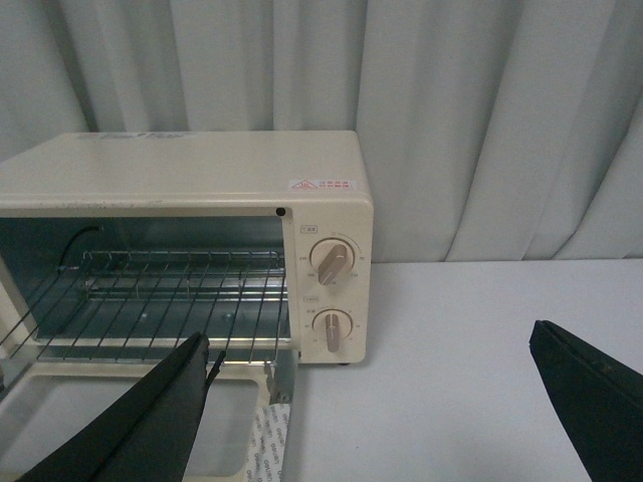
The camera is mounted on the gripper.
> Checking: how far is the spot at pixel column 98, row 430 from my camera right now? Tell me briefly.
Looking through the camera, the spot at pixel column 98, row 430 is about 2.7 inches away.
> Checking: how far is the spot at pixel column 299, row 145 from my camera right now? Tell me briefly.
Looking through the camera, the spot at pixel column 299, row 145 is about 16.5 inches away.
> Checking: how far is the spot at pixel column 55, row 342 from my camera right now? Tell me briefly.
Looking through the camera, the spot at pixel column 55, row 342 is about 15.2 inches away.
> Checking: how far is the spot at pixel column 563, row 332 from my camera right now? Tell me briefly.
Looking through the camera, the spot at pixel column 563, row 332 is about 3.6 inches away.
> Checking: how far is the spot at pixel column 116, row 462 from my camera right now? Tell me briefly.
Looking through the camera, the spot at pixel column 116, row 462 is about 2.5 inches away.
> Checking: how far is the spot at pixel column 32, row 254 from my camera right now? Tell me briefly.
Looking through the camera, the spot at pixel column 32, row 254 is about 15.4 inches away.
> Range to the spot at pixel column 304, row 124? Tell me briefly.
From the lens, the spot at pixel column 304, row 124 is about 18.7 inches away.
